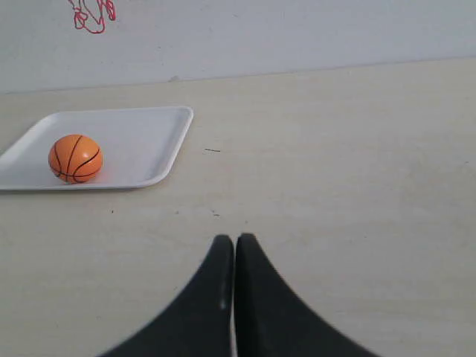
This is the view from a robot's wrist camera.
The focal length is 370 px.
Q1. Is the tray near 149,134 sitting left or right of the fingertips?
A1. It's left for the tray near 149,134.

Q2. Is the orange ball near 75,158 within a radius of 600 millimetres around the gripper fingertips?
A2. Yes.

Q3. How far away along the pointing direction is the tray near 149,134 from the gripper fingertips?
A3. It's 41.8 centimetres.

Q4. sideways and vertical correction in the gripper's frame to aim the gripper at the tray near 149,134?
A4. In the tool frame, pointing the fingers straight at the tray near 149,134 calls for a shift of 12.2 centimetres to the left and 7.4 centimetres down.

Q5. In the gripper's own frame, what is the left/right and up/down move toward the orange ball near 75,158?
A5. Go 18.1 centimetres to the left and 6.9 centimetres down.

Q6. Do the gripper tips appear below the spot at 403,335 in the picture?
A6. No.

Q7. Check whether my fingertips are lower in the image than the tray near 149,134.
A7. Yes.

